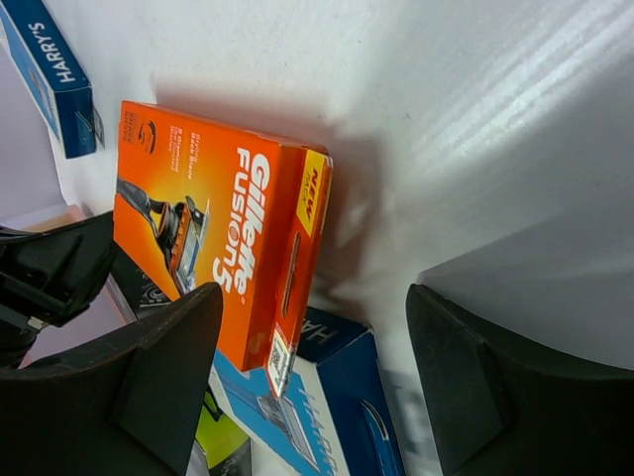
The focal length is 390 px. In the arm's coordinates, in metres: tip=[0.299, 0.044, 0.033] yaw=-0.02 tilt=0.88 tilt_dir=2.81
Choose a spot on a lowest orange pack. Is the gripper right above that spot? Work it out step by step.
Lowest orange pack: at (221, 203)
Where the gripper would land: (307, 285)
Gap right in the image ≈ -0.055 m
Gap up in the image ≈ 0.012 m
Image right, in the arm's axes = (cos(yaw), sin(yaw)) = (cos(-0.02), sin(-0.02)) = (1.000, -0.020)
Image up, in the arm's axes = (-sin(yaw), cos(yaw)) = (0.020, 1.000)
Move = gap right × image right + gap up × image up = -0.055 × (1.000, -0.020) + 0.012 × (0.020, 1.000) = (-0.055, 0.013) m
Goal = tip + move = (0.299, 0.044) + (-0.055, 0.013) = (0.244, 0.057) m
Length of the move = √((-0.055)² + 0.013²) = 0.057 m
Lined up (within 0.02 m)? 0.057 ≥ 0.02, so no
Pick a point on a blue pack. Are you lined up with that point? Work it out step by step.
Blue pack: at (55, 79)
Where the gripper would land: (307, 285)
Gap right in the image ≈ -0.362 m
Gap up in the image ≈ 0.006 m
Image right, in the arm's axes = (cos(yaw), sin(yaw)) = (cos(-0.02), sin(-0.02)) = (1.000, -0.020)
Image up, in the arm's axes = (-sin(yaw), cos(yaw)) = (0.020, 1.000)
Move = gap right × image right + gap up × image up = -0.362 × (1.000, -0.020) + 0.006 × (0.020, 1.000) = (-0.362, 0.013) m
Goal = tip + move = (0.299, 0.044) + (-0.362, 0.013) = (-0.063, 0.057) m
Length of the move = √((-0.362)² + 0.013²) = 0.362 m
Lined up (within 0.02 m)? 0.362 ≥ 0.02, so no
